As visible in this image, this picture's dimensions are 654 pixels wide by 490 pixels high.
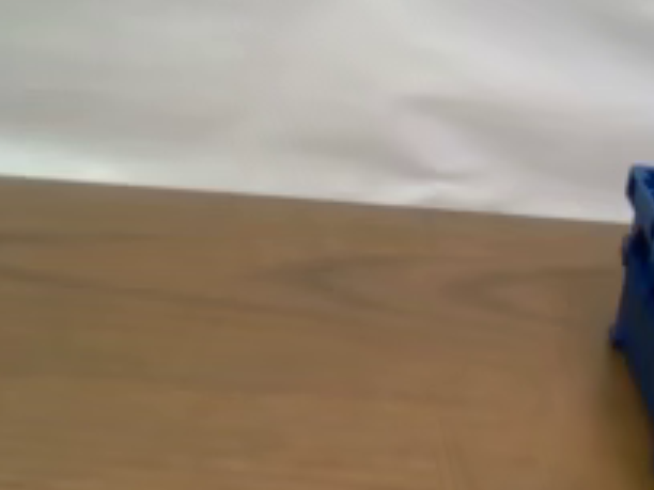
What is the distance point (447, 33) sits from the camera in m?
0.577

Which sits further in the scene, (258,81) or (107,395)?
(258,81)

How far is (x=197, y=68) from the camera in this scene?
59.9cm

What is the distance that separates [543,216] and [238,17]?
0.686 ft

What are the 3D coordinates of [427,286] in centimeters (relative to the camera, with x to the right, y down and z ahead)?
(5.3, 2.2, 53.8)

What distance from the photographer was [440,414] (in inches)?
17.06

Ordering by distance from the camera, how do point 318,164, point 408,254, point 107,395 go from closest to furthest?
1. point 107,395
2. point 408,254
3. point 318,164

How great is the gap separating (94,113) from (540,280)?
271 mm

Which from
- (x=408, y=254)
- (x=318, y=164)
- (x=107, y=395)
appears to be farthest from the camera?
(x=318, y=164)

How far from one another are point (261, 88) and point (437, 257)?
0.139m

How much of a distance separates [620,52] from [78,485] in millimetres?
371

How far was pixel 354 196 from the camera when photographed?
622 millimetres

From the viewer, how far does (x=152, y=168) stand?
2.062ft

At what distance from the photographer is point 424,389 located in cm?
45.1

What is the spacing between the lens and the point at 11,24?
600mm

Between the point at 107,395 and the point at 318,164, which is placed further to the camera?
the point at 318,164

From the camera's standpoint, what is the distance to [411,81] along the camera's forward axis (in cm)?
59.0

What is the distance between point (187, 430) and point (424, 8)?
27.7 centimetres

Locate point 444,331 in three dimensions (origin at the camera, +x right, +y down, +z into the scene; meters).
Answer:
(0.057, 0.042, 0.497)

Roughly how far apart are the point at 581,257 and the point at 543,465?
20.0 cm

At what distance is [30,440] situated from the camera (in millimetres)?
407

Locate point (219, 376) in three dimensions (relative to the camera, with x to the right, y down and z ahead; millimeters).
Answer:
(-45, 58, 453)
